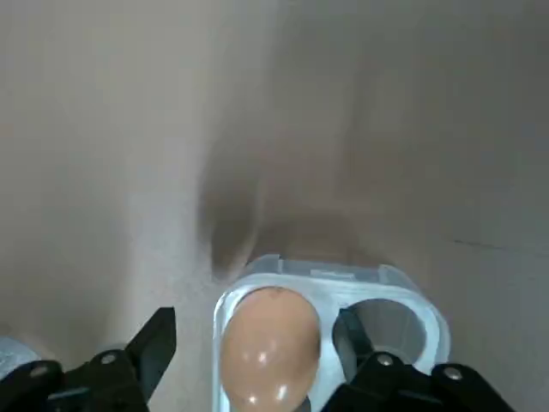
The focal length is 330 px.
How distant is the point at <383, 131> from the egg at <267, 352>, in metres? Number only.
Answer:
0.112
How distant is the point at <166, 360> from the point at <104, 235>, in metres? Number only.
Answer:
0.088
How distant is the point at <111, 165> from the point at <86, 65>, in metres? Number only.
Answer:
0.051
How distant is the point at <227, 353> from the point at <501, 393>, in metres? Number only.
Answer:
0.157
